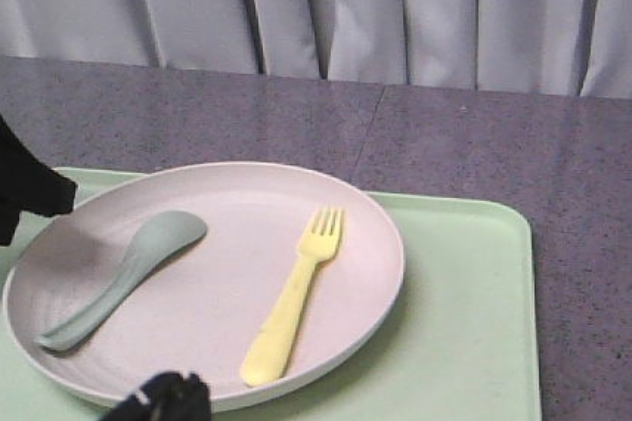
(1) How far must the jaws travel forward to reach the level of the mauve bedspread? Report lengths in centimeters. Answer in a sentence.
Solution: I don't see a mauve bedspread.
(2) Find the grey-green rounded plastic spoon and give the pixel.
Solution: x=120, y=276
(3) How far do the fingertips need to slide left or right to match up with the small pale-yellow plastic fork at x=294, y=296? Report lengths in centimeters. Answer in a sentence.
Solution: The lateral shift required before the jaws line up with the small pale-yellow plastic fork at x=294, y=296 is 7.0 cm to the left.
